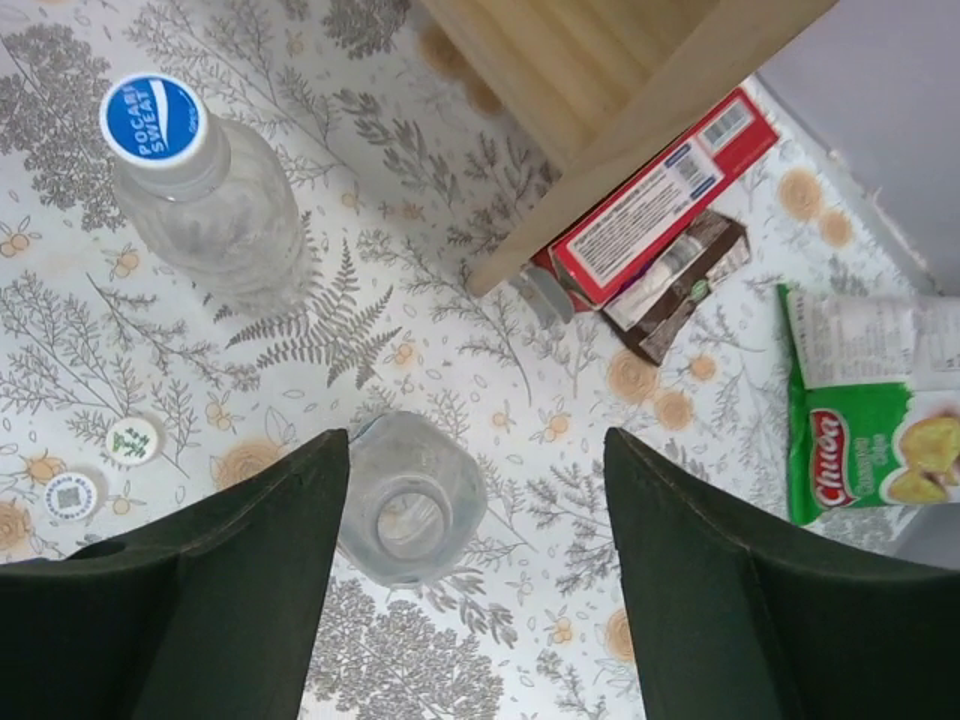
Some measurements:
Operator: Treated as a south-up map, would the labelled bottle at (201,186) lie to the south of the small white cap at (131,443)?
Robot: yes
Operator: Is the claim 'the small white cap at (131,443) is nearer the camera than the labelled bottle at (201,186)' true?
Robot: no
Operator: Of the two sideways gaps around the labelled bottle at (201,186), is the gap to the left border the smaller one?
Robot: yes
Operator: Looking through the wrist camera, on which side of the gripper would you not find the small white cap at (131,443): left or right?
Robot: right
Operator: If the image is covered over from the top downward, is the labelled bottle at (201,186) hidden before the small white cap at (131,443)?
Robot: yes
